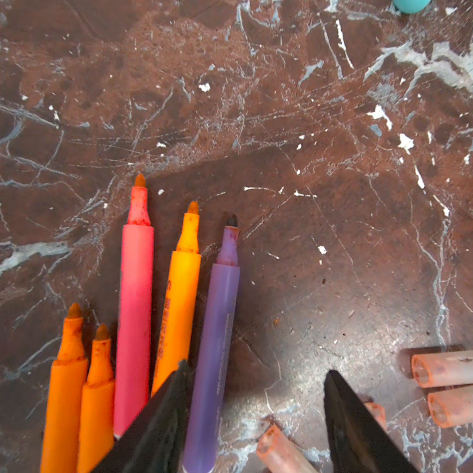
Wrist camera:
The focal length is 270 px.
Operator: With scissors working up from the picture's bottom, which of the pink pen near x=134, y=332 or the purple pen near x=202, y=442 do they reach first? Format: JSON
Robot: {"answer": "the purple pen"}
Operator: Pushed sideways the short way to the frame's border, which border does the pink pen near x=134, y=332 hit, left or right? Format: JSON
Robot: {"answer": "left"}
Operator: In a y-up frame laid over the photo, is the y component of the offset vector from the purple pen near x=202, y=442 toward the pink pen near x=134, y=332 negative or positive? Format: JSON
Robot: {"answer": "positive"}
